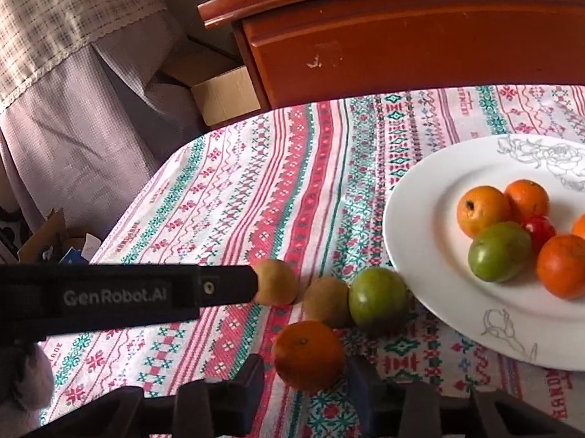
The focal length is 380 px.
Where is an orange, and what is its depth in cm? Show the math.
Pixel: (310, 355)
Endpoints: (295, 323), (321, 390)
Size in pixels = sqrt((321 - 295)**2 + (390 - 323)**2) = 72 px
True size ~ 2.8 cm
Depth = focal length * true size / size in pixels = 380 * 2.8 / 72 = 14.8 cm
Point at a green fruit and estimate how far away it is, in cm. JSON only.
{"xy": [380, 298], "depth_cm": 17.2}
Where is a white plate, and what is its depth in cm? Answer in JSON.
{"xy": [565, 338], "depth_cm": 13.8}
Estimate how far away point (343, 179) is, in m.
0.293
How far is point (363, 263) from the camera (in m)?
0.221
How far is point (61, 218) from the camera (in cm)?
51.3
